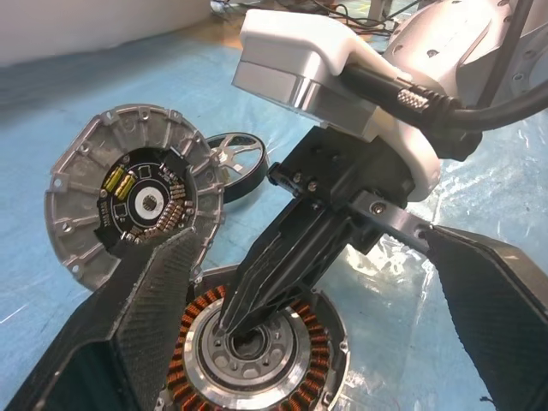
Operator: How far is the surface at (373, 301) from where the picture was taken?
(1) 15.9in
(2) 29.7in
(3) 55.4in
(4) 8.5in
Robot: 4
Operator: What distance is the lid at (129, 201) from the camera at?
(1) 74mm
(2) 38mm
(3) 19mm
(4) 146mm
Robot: 4
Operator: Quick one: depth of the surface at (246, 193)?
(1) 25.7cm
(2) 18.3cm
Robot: 1
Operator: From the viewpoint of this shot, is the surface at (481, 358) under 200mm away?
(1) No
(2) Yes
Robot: 2
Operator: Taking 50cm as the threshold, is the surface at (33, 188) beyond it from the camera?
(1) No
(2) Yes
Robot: 1
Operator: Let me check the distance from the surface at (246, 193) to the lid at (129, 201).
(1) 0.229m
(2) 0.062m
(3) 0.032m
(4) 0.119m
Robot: 4
